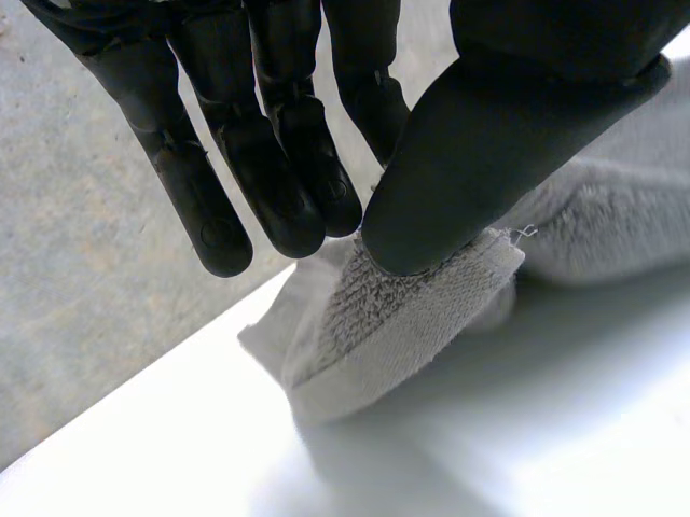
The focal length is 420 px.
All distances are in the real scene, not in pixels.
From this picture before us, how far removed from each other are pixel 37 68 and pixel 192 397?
41.1 cm

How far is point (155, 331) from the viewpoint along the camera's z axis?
1.814ft

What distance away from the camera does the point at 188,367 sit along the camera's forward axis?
0.466 m

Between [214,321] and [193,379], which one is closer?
[193,379]

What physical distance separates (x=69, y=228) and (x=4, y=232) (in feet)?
0.203

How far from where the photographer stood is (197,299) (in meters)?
0.574

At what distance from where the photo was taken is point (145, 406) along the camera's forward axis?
16.93 inches

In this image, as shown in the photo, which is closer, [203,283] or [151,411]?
[151,411]

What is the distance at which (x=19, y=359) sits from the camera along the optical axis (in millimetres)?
489

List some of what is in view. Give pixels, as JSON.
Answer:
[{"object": "towel", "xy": [399, 324]}]

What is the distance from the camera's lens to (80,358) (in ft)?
1.694

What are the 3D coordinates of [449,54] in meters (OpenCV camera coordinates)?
(0.179, -0.361, 0.731)

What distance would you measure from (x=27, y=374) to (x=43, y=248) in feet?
0.492

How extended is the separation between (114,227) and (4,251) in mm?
114

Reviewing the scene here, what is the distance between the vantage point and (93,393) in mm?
524

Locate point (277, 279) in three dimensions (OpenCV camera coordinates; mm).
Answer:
(-95, 24, 592)

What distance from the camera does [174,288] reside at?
0.559 metres
